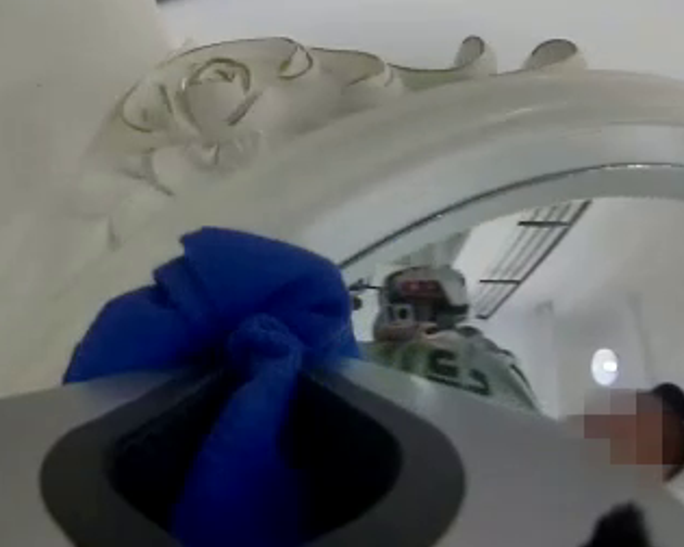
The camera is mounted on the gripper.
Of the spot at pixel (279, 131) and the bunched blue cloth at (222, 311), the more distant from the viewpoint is the spot at pixel (279, 131).
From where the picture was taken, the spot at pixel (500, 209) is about 0.164 m away.
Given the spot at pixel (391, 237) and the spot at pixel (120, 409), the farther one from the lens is the spot at pixel (391, 237).
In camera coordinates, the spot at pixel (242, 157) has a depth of 0.160 m.
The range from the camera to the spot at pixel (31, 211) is 0.137 m.
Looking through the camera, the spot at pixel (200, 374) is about 0.090 m away.
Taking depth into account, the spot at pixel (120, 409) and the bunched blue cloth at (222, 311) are 0.042 m apart.
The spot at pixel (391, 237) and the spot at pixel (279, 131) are 0.085 m apart.
